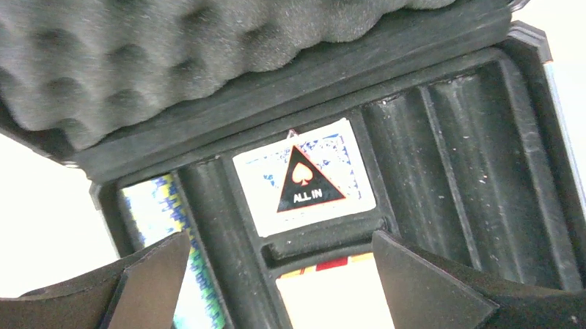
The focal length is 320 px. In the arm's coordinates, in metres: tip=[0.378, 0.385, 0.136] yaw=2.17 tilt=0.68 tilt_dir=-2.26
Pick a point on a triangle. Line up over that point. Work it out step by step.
Triangle: pixel (309, 190)
Going straight down, the gripper lands at: (308, 195)
Gap right in the image ~ 0.001 m
Gap up in the image ~ 0.004 m
Image right, in the arm's axes = (cos(yaw), sin(yaw)) = (cos(2.17), sin(2.17)) = (-0.564, 0.826)
Image up, in the arm's axes = (-sin(yaw), cos(yaw)) = (-0.826, -0.564)
Move = gap right * image right + gap up * image up = 0.001 * (-0.564, 0.826) + 0.004 * (-0.826, -0.564) = (-0.004, -0.001) m
Target = tip + move = (0.378, 0.385) + (-0.004, -0.001) = (0.374, 0.384) m
Length of the move = sqrt((-0.004)**2 + (-0.001)**2) = 0.004 m
Lined up before moving (within 0.02 m)? 0.004 < 0.02, so yes
